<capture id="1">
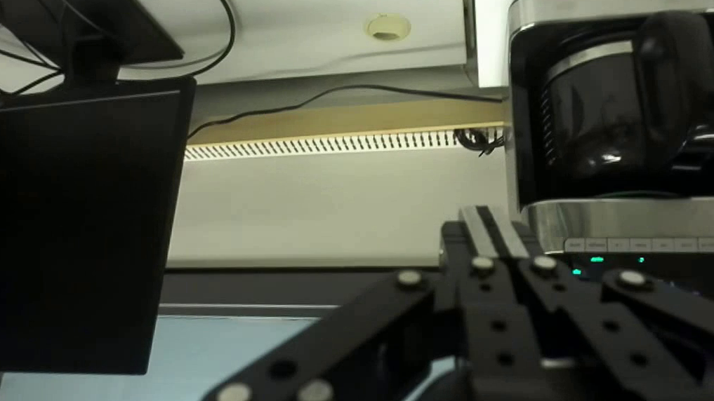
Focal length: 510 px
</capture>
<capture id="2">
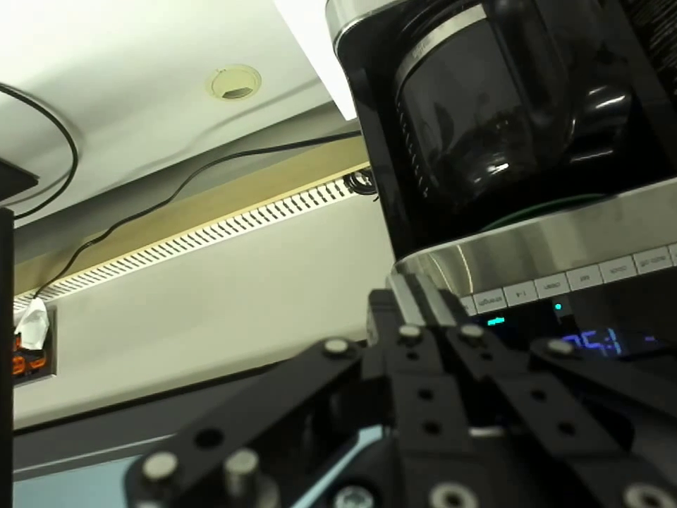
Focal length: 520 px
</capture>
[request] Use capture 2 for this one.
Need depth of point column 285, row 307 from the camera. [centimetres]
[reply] 71.2 cm.
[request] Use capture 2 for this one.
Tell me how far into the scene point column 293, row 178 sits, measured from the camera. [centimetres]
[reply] 69.9 cm.
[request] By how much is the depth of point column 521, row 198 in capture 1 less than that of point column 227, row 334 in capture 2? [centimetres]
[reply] 24.3 cm.
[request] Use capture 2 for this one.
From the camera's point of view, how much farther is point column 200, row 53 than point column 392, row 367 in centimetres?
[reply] 50.0 cm.
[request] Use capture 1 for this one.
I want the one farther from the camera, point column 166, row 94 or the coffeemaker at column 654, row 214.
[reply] Point column 166, row 94.
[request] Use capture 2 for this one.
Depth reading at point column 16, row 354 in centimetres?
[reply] 82.2 cm.
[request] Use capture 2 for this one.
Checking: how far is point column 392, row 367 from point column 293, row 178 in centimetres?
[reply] 60.4 cm.
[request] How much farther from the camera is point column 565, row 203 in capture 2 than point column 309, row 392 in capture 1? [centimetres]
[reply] 21.1 cm.
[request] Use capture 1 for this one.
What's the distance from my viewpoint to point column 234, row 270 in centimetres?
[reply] 85.6 cm.
